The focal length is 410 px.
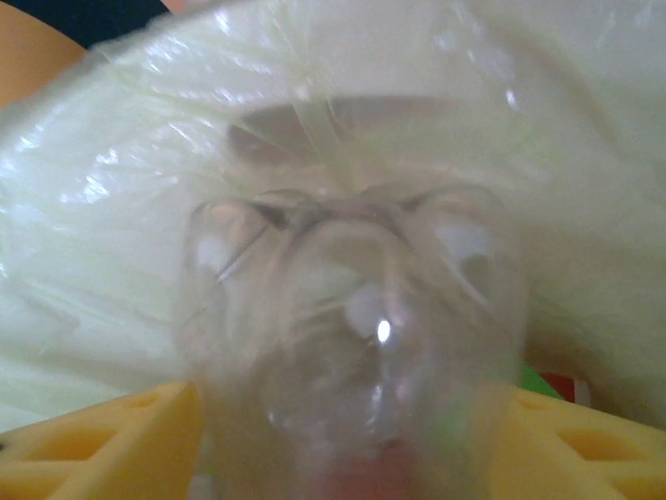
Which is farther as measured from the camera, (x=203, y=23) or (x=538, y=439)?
(x=203, y=23)

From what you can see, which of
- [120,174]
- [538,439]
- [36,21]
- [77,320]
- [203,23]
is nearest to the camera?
[538,439]

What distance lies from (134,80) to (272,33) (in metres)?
0.04

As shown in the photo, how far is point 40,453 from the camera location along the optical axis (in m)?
0.06

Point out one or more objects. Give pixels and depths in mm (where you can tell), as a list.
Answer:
- clear bottle (354, 313)
- pale-yellow liner (114, 198): 115 mm

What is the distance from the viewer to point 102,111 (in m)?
0.10

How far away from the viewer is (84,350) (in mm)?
160

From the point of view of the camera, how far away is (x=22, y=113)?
0.10 m

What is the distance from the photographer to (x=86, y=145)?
0.343 ft

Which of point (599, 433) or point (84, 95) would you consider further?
point (84, 95)

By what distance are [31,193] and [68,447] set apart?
72mm

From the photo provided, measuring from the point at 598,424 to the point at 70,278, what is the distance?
152 mm

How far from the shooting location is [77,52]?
0.27m

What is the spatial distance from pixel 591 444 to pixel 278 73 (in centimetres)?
9.5

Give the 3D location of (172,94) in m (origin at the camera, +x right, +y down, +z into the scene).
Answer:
(-0.038, -0.038, 0.099)

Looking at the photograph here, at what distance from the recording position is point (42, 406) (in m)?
0.16

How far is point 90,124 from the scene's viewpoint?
0.333 feet

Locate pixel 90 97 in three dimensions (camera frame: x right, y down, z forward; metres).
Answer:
(-0.058, -0.037, 0.098)
